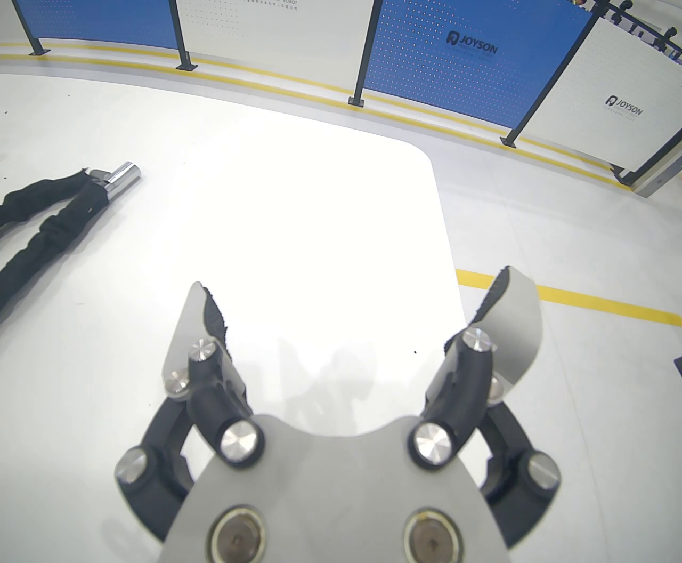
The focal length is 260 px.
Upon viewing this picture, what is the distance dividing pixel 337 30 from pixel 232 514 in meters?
2.561

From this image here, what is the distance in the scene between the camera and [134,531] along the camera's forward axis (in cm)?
13.2

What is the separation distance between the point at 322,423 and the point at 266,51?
2.680 metres

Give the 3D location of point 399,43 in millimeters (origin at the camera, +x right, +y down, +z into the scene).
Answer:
(443, -1726, 1848)

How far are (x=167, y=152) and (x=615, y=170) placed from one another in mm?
3774

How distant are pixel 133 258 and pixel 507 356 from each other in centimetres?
28.7

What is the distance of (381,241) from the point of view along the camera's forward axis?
295 millimetres

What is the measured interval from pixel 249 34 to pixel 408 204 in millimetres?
2482

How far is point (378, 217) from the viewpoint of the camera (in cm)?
31.7

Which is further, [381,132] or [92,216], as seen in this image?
[381,132]

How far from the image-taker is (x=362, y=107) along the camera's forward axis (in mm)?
2152

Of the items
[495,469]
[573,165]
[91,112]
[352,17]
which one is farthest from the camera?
[573,165]

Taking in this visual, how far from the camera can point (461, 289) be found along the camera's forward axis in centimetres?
126.2

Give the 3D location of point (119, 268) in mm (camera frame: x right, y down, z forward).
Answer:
(-198, -3, 218)

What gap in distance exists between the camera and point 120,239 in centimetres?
23.4

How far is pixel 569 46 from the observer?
5.383ft

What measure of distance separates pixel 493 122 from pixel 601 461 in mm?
2472

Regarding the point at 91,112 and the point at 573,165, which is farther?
the point at 573,165

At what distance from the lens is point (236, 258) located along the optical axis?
0.811ft

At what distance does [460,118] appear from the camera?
90.41 inches

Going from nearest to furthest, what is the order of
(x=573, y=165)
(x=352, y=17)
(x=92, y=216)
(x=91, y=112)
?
(x=92, y=216) → (x=91, y=112) → (x=352, y=17) → (x=573, y=165)

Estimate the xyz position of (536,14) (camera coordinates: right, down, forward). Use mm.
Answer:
(1334, -1749, 1544)
